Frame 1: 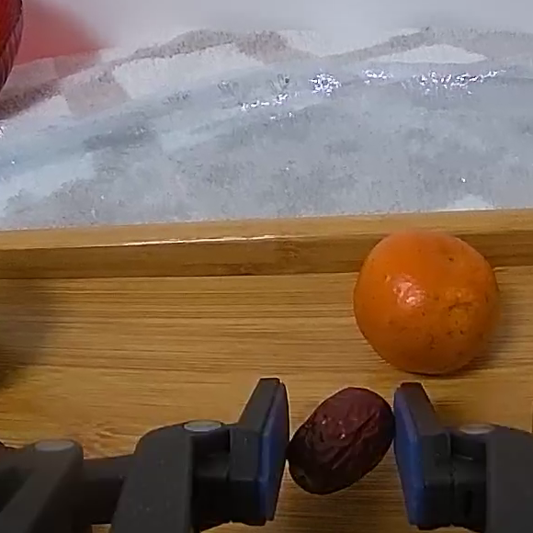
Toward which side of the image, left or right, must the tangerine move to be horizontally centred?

Left

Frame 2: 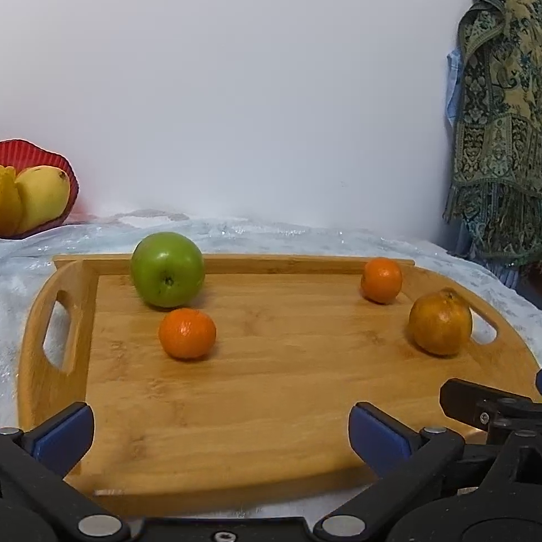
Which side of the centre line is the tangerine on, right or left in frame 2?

Left

